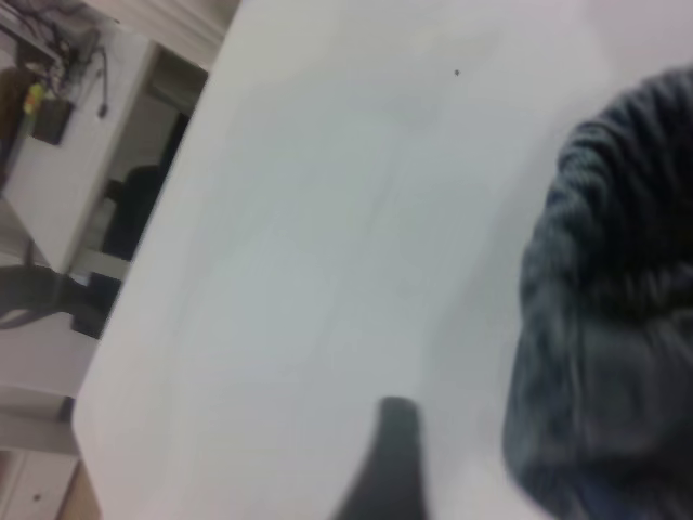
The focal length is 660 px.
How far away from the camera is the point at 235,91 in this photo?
61.6 centimetres

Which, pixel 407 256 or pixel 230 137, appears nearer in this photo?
pixel 407 256

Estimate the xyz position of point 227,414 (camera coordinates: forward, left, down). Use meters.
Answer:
(0.460, 0.079, 0.104)

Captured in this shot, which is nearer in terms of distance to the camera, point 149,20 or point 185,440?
point 185,440

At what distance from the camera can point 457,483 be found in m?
0.290

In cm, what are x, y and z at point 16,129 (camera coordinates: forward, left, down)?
(235.0, 114.4, -48.2)

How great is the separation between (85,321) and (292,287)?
1.823m

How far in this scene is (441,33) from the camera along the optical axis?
395mm

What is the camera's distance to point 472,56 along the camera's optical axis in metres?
0.366

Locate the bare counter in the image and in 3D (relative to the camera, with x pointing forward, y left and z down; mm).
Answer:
[303, 271], at (433, 24, 4)

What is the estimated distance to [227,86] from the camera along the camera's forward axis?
63.5 cm

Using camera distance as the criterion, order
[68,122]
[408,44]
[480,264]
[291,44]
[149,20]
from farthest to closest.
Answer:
[68,122]
[149,20]
[291,44]
[408,44]
[480,264]

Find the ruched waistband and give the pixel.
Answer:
(606, 324)

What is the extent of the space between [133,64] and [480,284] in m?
1.292

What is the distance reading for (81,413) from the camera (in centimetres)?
69.2

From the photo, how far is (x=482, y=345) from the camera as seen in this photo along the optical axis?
0.301 m

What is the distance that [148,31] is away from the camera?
0.765 m

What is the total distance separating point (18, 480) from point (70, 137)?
5.470 ft

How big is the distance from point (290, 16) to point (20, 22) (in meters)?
1.584
